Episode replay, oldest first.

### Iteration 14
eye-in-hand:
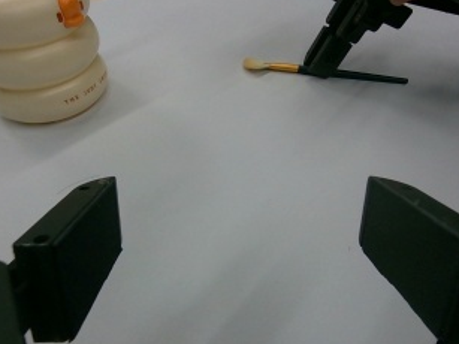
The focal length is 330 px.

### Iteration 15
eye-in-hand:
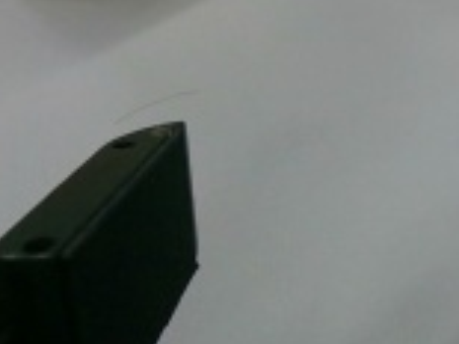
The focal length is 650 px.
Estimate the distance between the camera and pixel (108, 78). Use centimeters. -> 25.1
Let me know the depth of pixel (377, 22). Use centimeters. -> 25.7
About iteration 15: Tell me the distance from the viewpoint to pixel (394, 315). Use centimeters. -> 18.0
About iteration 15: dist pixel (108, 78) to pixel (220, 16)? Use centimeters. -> 5.2
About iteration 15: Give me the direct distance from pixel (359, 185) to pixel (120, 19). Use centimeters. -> 12.6
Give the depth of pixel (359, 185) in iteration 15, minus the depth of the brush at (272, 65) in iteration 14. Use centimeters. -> -12.8
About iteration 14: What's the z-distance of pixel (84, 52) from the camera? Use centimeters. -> 24.6
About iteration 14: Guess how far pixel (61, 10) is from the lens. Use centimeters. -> 21.1
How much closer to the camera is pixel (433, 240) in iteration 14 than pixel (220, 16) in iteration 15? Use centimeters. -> 19.2
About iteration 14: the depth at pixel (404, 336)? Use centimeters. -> 16.9
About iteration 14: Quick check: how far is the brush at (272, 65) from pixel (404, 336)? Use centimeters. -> 26.0
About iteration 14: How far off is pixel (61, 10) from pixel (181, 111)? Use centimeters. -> 11.6
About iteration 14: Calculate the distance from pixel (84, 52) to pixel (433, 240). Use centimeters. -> 25.6
